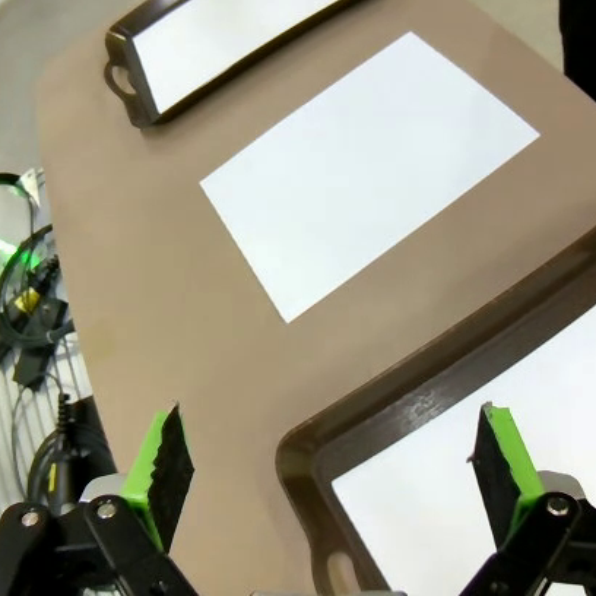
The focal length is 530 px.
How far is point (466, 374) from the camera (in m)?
0.404
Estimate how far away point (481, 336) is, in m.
0.404
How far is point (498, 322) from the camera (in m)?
0.402
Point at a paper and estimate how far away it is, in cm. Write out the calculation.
Location: (405, 135)
Endpoints: (243, 253), (476, 81)
Span in the image = sqrt((476 - 243)^2 + (253 - 81)^2) = 290 px
True span: about 30.2 cm
Depth = focal length * true span / span in the image = 530 * 30.2 / 290 = 55.2 cm
